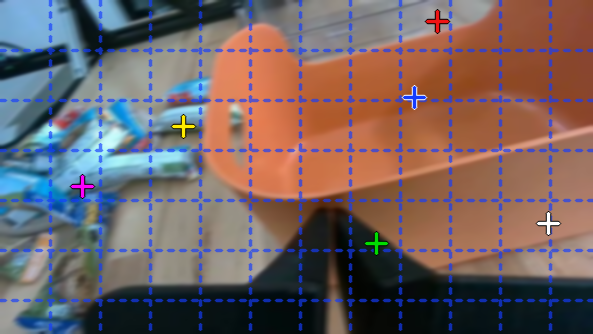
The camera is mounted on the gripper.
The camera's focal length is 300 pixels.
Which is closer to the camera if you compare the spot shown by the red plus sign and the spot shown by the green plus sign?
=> Of the spot shown by the green plus sign and the spot shown by the red plus sign, the one nearer the lens is the spot shown by the green plus sign.
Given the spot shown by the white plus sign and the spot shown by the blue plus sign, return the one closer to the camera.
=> From the camera's viewpoint, the closer of the spot shown by the white plus sign and the spot shown by the blue plus sign is the spot shown by the white plus sign.
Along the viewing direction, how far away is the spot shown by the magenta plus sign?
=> Looking through the camera, the spot shown by the magenta plus sign is about 30.2 cm away.
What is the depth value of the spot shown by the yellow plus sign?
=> The spot shown by the yellow plus sign lies at roughly 35.1 cm from the camera.
